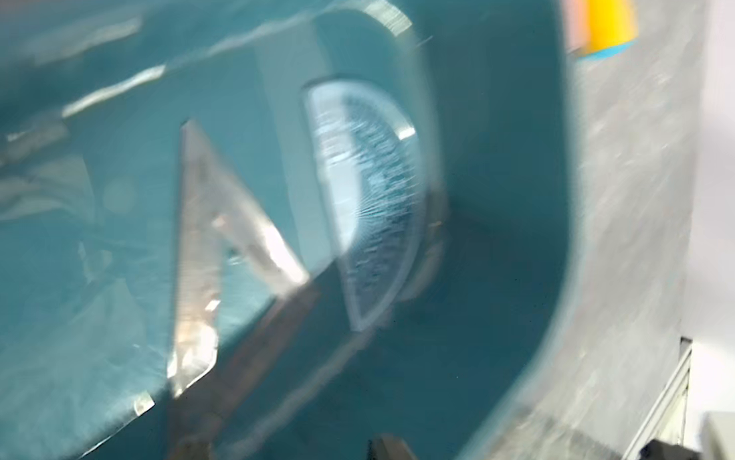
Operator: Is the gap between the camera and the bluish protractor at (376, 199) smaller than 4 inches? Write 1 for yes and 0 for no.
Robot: 0
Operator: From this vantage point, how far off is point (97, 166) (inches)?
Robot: 4.5 inches.
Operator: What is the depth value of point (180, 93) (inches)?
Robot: 5.0 inches.
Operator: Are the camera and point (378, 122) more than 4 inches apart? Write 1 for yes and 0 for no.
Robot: 1
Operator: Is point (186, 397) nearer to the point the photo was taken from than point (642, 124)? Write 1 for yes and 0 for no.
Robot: 1
